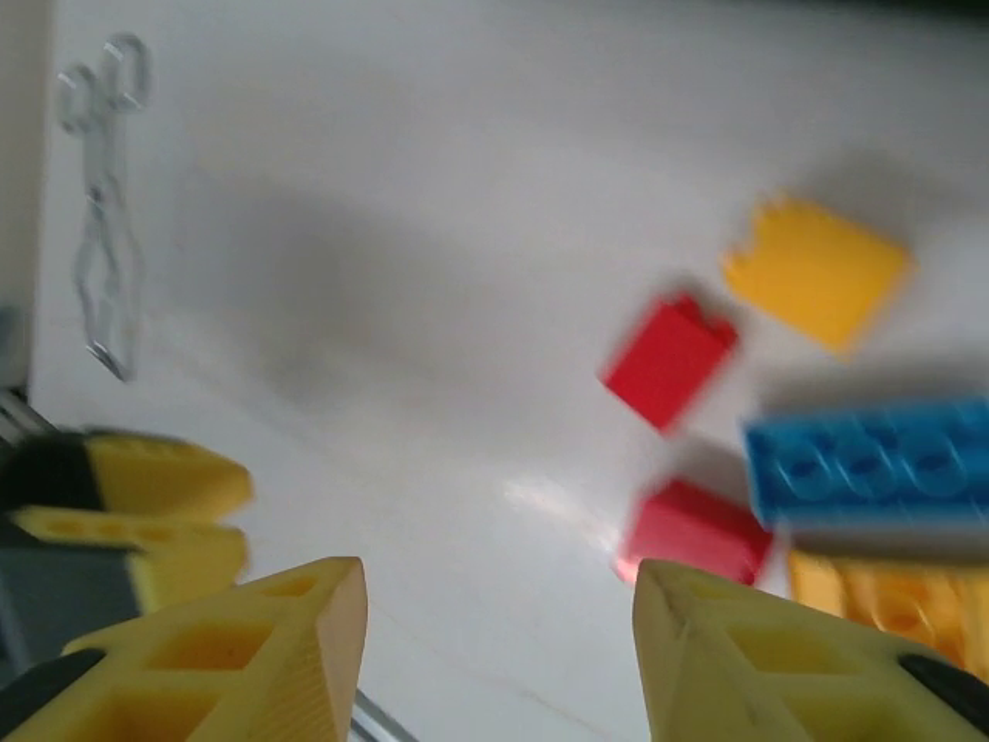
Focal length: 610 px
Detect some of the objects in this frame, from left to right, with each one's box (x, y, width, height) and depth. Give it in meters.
yellow toy brick: [12, 507, 235, 107], 0.177 m
metal tongs: [56, 34, 94, 348], 0.432 m
yellow toy brick: [85, 434, 167, 88], 0.243 m
red toy brick: [603, 294, 136, 139], 0.208 m
red toy brick: [615, 479, 158, 105], 0.195 m
yellow toy brick: [723, 199, 190, 155], 0.168 m
blue toy brick: [745, 397, 244, 129], 0.167 m
yellow toy brick: [790, 550, 199, 130], 0.169 m

